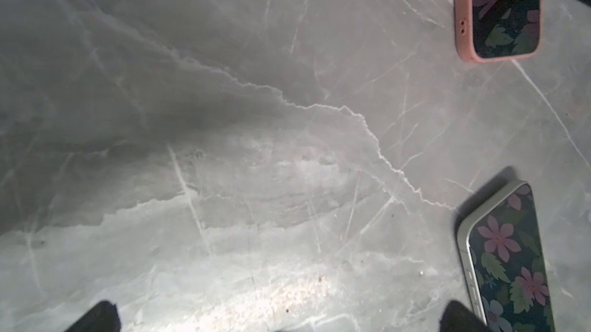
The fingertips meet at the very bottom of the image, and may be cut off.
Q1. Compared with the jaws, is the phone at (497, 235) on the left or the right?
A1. Right.

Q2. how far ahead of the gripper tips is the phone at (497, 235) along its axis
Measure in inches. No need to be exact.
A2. 4 in.

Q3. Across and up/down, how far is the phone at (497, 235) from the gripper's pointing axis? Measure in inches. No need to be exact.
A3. Right 6 in; down 3 in.

